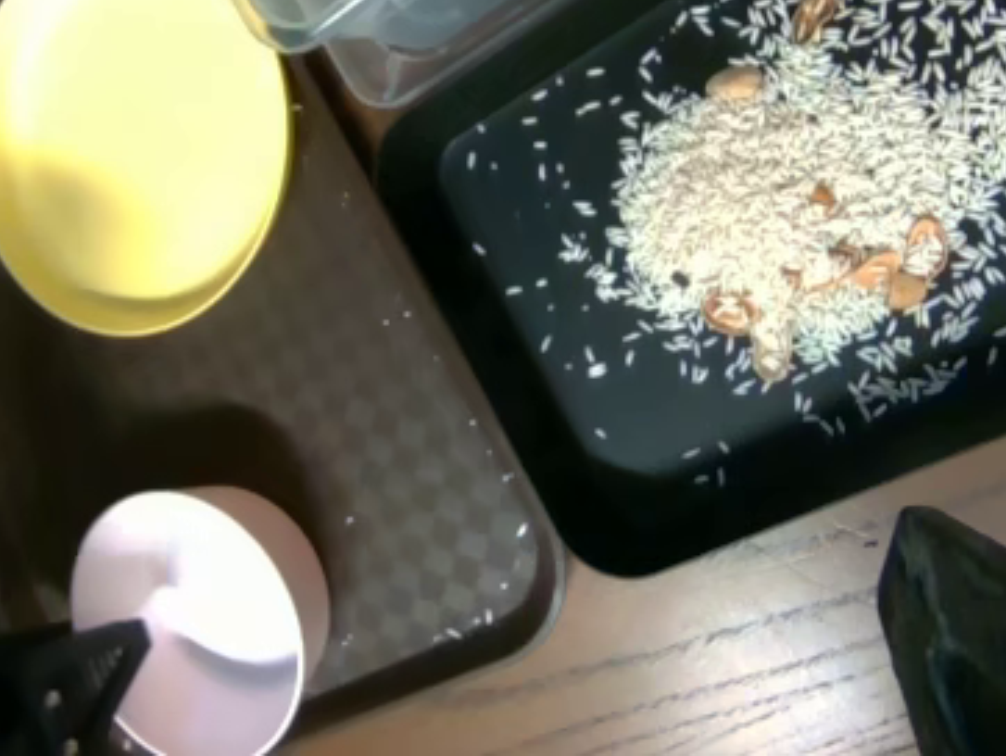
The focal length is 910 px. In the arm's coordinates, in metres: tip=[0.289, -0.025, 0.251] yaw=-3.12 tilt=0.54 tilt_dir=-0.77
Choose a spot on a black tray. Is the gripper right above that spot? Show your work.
Black tray: pixel (635, 507)
Where the gripper would land: (702, 315)
Error right in the image: about -0.024 m
Error up in the image: about -0.077 m
Image right, in the arm's axes = (cos(yaw), sin(yaw)) = (cos(-3.12), sin(-3.12)) = (-1.000, -0.022)
Image up, in the arm's axes = (-sin(yaw), cos(yaw)) = (0.022, -1.000)
Move = error right * image right + error up * image up = -0.024 * (-1.000, -0.022) + (-0.077) * (0.022, -1.000) = (0.022, 0.078) m
Goal = tip + move = (0.289, -0.025) + (0.022, 0.078) = (0.311, 0.053) m
Length of the move = sqrt(0.022^2 + 0.078^2) = 0.081 m
Lined up (within 0.02 m)? 0.081 >= 0.02, so no
